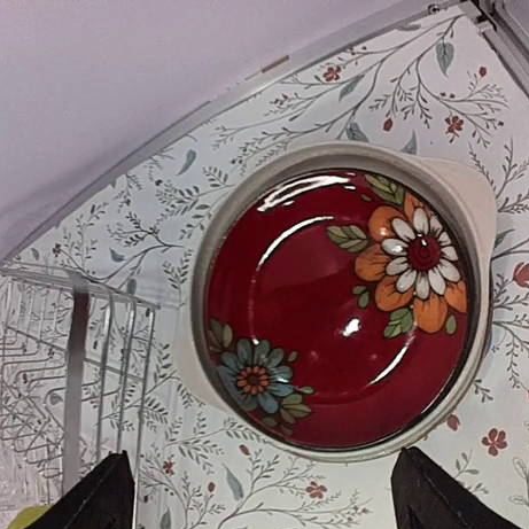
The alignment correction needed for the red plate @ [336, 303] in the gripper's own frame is 4.4 centimetres right and 2.1 centimetres down.
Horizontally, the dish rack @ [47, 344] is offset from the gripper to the left.
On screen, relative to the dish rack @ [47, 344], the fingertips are lower.
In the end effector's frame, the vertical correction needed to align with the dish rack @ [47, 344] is 17.3 centimetres down.
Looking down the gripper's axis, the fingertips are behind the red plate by 12.7 centimetres.
